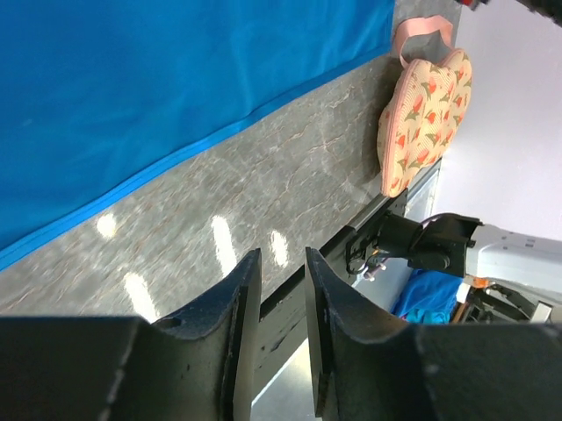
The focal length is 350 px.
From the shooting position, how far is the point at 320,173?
1.256ft

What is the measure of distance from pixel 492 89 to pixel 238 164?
1.915 feet

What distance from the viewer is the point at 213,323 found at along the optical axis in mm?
70

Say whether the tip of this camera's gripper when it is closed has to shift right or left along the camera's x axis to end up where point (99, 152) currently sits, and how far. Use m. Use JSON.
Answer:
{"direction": "left", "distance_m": 0.101}

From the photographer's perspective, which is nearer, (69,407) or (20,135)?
(69,407)

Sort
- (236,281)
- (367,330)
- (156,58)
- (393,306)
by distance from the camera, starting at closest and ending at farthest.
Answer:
(367,330) < (236,281) < (156,58) < (393,306)

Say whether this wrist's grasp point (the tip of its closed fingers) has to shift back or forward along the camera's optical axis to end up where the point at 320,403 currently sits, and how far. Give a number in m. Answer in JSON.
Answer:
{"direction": "back", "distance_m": 0.056}

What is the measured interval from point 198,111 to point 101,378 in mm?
221

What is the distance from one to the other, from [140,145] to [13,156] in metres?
0.06

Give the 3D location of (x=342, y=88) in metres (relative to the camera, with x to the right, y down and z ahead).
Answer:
(0.059, -0.131, 0.363)

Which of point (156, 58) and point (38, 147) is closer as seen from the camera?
point (38, 147)

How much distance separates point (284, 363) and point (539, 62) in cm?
63.5

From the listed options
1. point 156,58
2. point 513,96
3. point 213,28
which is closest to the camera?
point 156,58

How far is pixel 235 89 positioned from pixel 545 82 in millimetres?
597

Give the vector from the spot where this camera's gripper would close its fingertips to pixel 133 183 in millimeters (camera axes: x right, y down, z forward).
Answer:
(-92, -36, 61)

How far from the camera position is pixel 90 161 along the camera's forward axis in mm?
187

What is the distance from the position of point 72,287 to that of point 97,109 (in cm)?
10.6

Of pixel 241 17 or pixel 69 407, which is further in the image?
pixel 241 17

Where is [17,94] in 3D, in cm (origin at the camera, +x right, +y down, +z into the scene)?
(-12.1, -5.3, 15.3)

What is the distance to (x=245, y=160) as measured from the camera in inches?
11.19

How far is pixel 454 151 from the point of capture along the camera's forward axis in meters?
0.74

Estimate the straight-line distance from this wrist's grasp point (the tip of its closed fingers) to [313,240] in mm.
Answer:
276

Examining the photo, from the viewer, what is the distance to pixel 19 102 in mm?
155

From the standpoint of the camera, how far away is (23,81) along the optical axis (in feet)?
0.51

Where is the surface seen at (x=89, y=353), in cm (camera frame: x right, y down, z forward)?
(-1.8, 1.3, 3.2)

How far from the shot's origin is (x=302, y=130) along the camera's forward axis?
332 millimetres

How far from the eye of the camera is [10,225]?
167 mm
